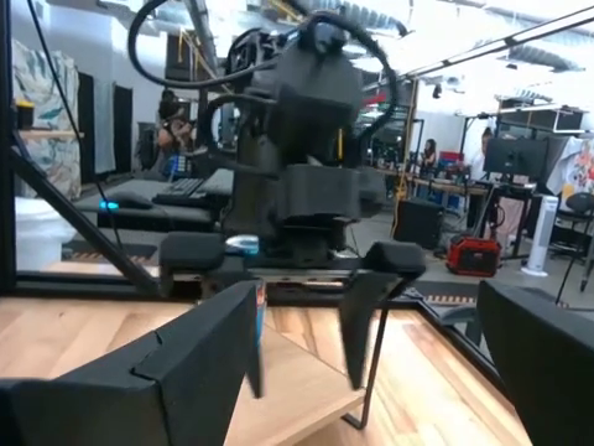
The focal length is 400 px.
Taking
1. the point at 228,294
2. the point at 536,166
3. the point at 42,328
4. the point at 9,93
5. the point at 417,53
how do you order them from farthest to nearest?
the point at 417,53 > the point at 536,166 > the point at 9,93 > the point at 42,328 > the point at 228,294

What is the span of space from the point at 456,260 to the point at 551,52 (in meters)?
3.072

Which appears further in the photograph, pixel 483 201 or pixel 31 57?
pixel 483 201

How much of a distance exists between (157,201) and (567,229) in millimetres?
5233

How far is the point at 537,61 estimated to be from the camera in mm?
4859

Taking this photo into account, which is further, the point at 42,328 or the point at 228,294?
the point at 42,328

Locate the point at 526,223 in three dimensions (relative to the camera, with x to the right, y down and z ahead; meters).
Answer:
(2.806, 0.009, 4.632)

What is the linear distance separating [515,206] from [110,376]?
5.144 meters

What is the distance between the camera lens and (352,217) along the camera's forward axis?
10.09 inches

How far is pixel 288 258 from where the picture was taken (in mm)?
290

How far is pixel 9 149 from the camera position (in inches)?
25.35

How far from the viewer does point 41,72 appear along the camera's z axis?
12.014 feet

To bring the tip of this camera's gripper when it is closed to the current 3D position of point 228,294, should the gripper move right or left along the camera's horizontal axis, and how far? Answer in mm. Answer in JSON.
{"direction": "left", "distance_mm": 37}

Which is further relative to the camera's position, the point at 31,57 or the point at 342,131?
the point at 31,57

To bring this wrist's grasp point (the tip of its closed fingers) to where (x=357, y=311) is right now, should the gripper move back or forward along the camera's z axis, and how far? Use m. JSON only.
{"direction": "forward", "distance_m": 0.177}

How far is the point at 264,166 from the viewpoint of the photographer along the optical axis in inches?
12.01

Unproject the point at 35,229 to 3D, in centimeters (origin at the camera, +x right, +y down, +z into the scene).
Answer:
(-142.5, 3.9, 231.6)

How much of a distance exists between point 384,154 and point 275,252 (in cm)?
540.2

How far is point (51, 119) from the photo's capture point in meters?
3.708

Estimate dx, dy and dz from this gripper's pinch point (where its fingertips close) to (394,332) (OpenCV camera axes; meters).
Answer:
(0.151, 0.173, 0.579)

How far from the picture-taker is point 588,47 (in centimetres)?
470.9

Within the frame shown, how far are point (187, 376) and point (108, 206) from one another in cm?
115.2

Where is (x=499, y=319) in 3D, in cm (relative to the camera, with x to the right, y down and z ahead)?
(4.8, 2.3, 9.1)

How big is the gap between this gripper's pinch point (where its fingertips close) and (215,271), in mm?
174

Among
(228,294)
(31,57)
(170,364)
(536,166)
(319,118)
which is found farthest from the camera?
(536,166)

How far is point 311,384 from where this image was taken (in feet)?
1.443

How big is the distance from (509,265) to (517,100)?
229.7cm
